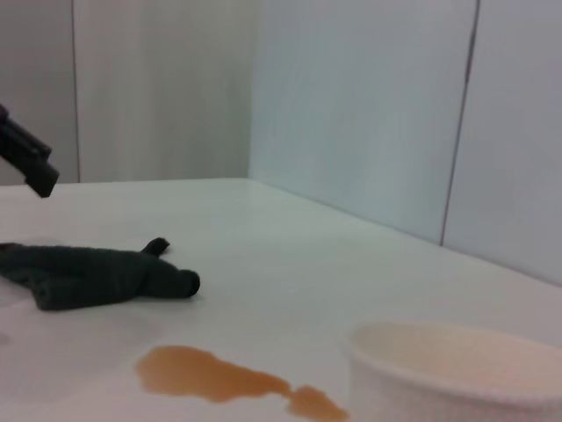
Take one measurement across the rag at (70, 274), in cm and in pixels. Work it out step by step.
Physical size ≈ 12.9 cm
Edges: (5, 277), (192, 271)
Size in the image = sqrt((192 - 5)^2 + (277 - 271)^2) = 187 px
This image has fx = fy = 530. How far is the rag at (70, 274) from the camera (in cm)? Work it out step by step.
Distance = focal length * physical size / size in the image = 530 * 12.9 / 187 = 36.6 cm
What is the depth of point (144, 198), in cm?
68.2
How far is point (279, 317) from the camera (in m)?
0.381
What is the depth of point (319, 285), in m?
0.450
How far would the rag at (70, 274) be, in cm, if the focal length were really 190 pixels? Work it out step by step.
Distance = focal length * physical size / size in the image = 190 * 12.9 / 187 = 13.1 cm
